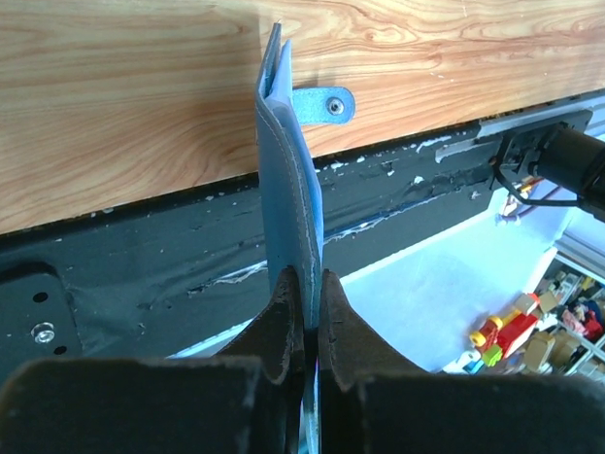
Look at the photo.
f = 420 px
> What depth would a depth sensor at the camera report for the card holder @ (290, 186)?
11.3 centimetres
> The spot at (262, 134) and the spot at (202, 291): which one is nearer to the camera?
the spot at (262, 134)
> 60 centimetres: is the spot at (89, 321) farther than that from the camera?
no
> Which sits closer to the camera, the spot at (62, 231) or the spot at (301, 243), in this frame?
the spot at (301, 243)
